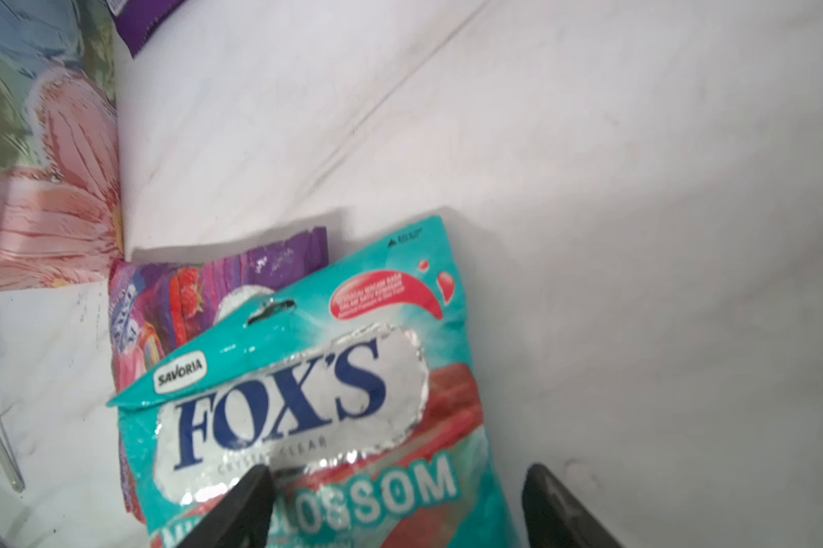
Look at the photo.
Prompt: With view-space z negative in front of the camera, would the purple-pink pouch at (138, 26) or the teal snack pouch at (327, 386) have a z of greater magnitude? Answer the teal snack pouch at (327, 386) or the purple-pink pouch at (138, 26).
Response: the purple-pink pouch

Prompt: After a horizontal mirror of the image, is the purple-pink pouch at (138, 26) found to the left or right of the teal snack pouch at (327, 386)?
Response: right

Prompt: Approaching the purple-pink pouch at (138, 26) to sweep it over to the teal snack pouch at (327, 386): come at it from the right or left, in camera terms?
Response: left

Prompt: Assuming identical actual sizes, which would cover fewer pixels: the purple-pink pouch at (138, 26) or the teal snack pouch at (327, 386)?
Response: the purple-pink pouch

